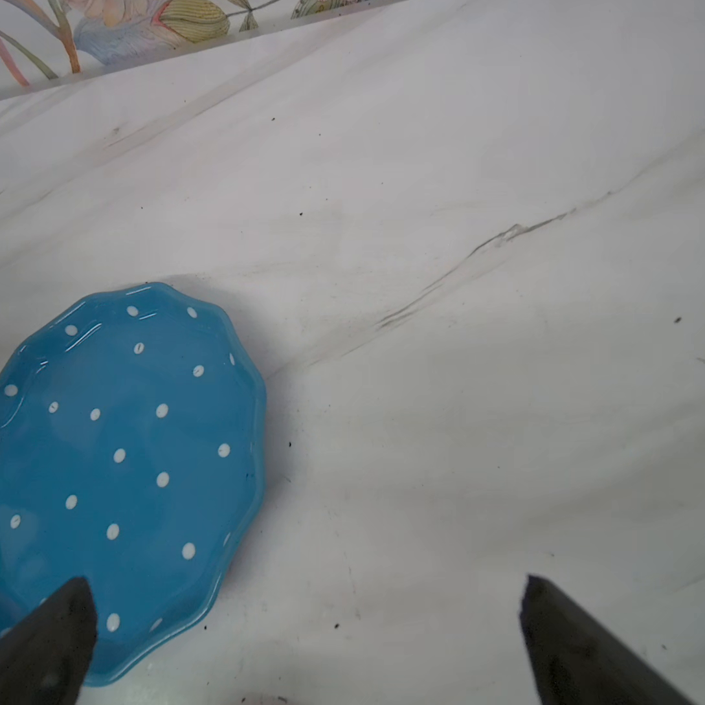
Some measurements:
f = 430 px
the fruit bowl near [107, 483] horizontal offset from tool tip	left 113 millimetres
depth to the fruit bowl	242 millimetres
